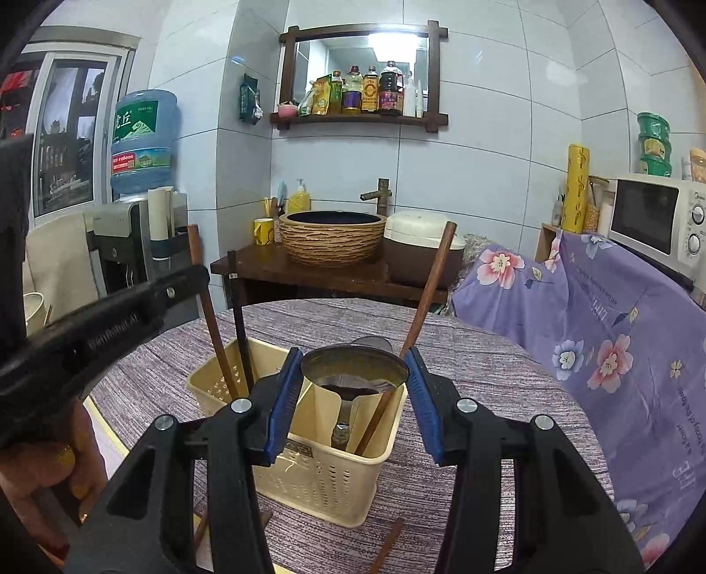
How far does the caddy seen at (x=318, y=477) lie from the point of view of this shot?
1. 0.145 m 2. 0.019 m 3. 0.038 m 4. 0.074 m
1.
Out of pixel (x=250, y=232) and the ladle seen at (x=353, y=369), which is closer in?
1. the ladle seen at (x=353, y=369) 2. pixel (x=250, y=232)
1.
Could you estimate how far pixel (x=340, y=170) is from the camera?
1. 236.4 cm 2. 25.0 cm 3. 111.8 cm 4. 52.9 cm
3.
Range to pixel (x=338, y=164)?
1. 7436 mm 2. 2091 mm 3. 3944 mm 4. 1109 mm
4.
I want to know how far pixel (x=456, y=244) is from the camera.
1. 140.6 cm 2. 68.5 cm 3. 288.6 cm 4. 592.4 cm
2.
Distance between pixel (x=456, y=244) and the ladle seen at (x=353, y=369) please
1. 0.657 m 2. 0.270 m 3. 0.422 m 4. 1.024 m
1.
